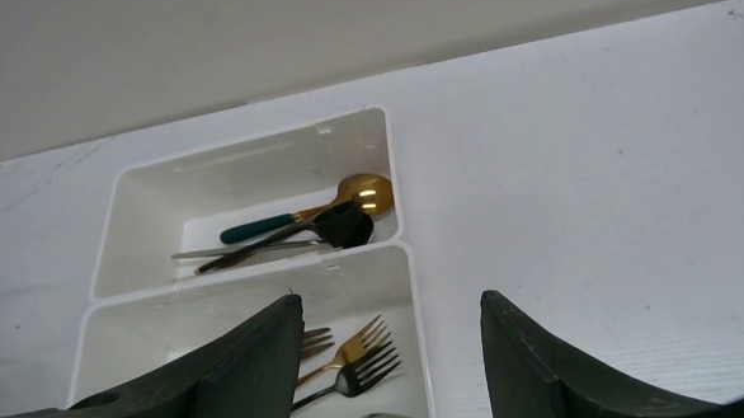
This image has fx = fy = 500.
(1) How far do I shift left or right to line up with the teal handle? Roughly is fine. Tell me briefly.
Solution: Taken left-right from the claw, the teal handle is located 164 millimeters to the left.
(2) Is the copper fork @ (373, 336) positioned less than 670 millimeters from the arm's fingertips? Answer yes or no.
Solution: Yes.
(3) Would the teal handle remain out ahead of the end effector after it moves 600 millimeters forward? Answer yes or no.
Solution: No.
